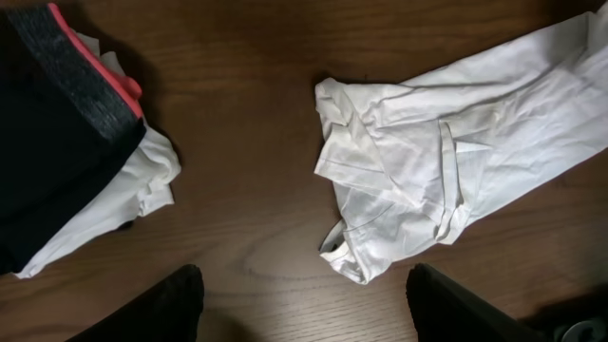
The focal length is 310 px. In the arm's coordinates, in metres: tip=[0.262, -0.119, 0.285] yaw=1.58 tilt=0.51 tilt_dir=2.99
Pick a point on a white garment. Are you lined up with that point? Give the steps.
White garment: pixel (446, 142)
Where the gripper would land: (283, 208)
Error right in the picture ≈ 0.214 m
Error up in the picture ≈ 0.089 m
Picture right, in the arm's axes = (cos(yaw), sin(yaw)) = (cos(1.58), sin(1.58)) = (-0.009, 1.000)
Picture up, in the arm's axes = (-sin(yaw), cos(yaw)) = (-1.000, -0.009)
Move = error right × picture right + error up × picture up = 0.214 × (-0.009, 1.000) + 0.089 × (-1.000, -0.009) = (-0.091, 0.213) m
New position = tip + move = (0.262, -0.119) + (-0.091, 0.213) = (0.171, 0.094) m
Distance to move = √((-0.091)² + 0.213²) = 0.232 m
Lined up (within 0.02 m)? 0.232 ≥ 0.02, so no
